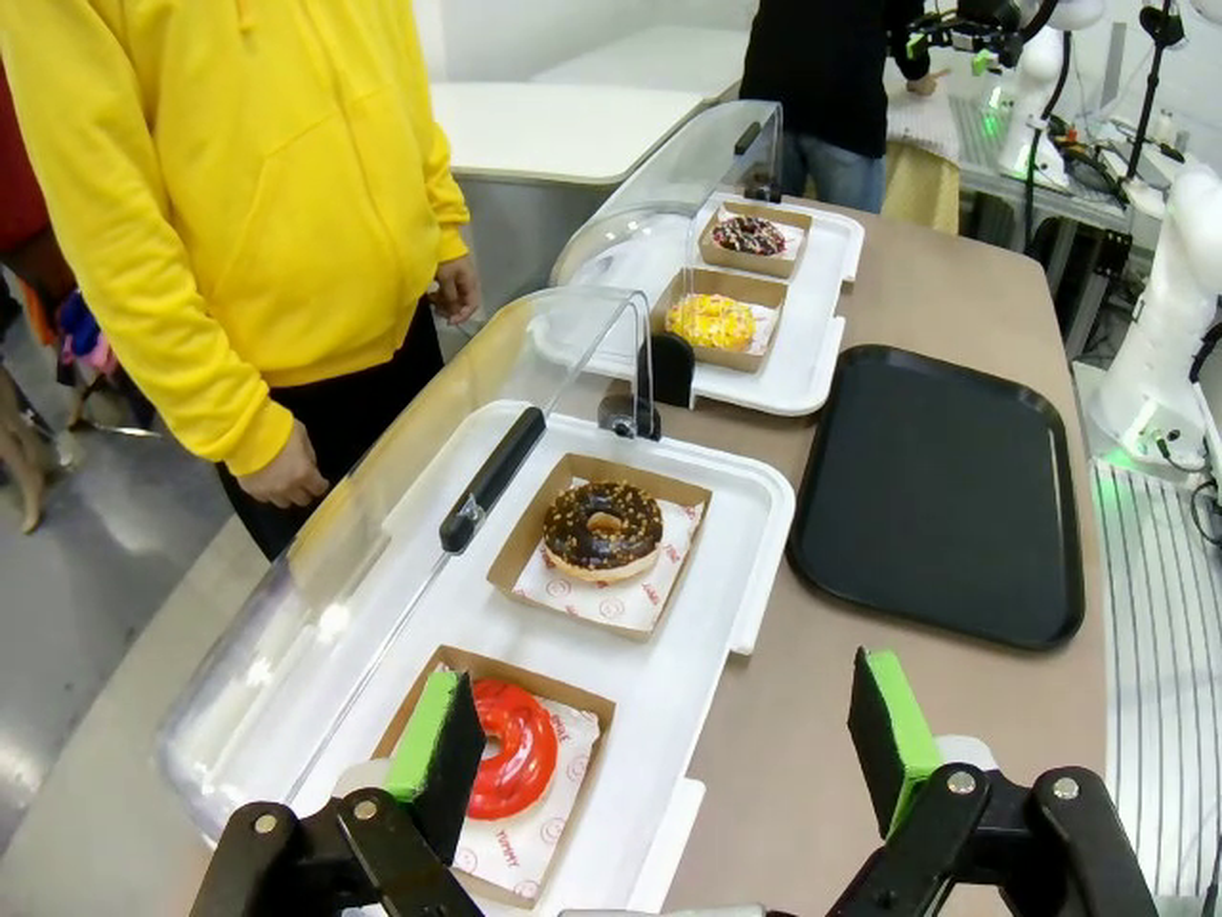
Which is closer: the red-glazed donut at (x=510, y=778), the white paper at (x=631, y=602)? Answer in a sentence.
Checking the red-glazed donut at (x=510, y=778) against the white paper at (x=631, y=602), the one with less depth is the red-glazed donut.
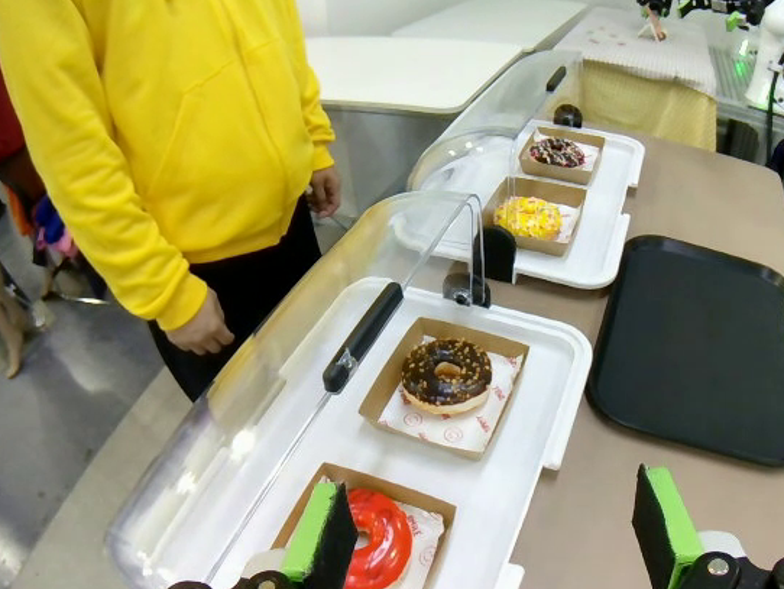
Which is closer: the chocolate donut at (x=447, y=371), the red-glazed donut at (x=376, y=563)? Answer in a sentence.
Checking the chocolate donut at (x=447, y=371) against the red-glazed donut at (x=376, y=563), the one with less depth is the red-glazed donut.
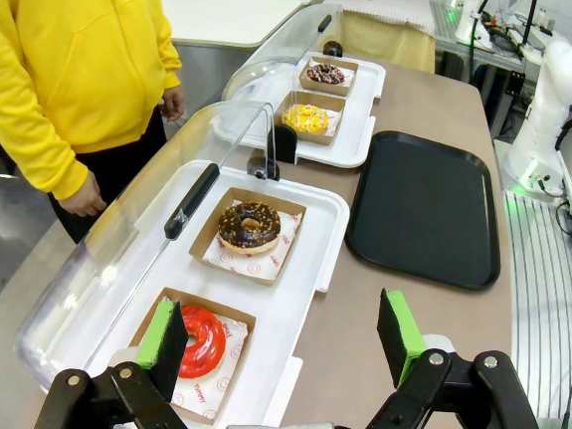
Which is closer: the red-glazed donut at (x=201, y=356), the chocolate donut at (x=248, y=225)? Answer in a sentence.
Checking the red-glazed donut at (x=201, y=356) against the chocolate donut at (x=248, y=225), the one with less depth is the red-glazed donut.
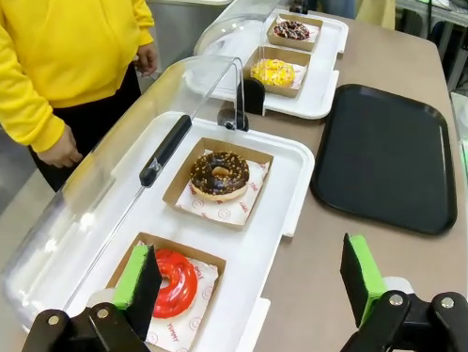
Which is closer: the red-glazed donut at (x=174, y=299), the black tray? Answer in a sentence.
Checking the red-glazed donut at (x=174, y=299) against the black tray, the one with less depth is the red-glazed donut.
